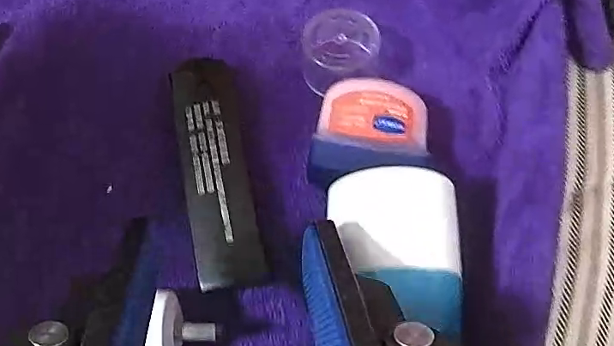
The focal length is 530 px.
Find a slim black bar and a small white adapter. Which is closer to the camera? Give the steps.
Slim black bar: pixel (217, 170), depth ~ 15.9 cm
Small white adapter: pixel (170, 329), depth ~ 13.0 cm
Compare the depths: 13.0 < 15.9
Closer to the camera: small white adapter
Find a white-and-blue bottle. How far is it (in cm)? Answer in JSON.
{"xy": [393, 221], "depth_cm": 11.9}
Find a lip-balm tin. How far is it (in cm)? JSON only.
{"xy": [371, 113], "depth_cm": 15.1}
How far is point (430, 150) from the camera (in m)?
0.162
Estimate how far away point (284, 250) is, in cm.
15.4
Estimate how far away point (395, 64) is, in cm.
18.1
